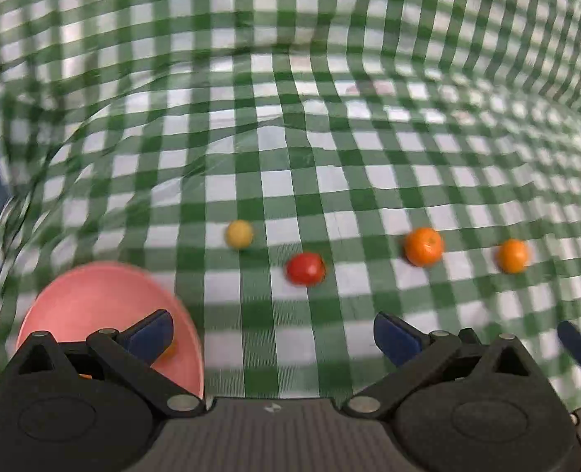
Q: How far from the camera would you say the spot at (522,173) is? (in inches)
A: From the lens, the spot at (522,173) is about 14.1 inches away.
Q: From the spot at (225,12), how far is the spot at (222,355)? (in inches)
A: The estimated distance from the spot at (222,355) to the spot at (225,12) is 17.6 inches.
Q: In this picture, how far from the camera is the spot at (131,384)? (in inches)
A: Measured from the camera, the spot at (131,384) is 2.4 inches away.
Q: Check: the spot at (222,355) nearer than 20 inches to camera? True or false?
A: true
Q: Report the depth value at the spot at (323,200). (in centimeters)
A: The z-distance from the camera to the spot at (323,200) is 33.1 centimeters.
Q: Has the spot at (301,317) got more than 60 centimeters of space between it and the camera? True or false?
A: false
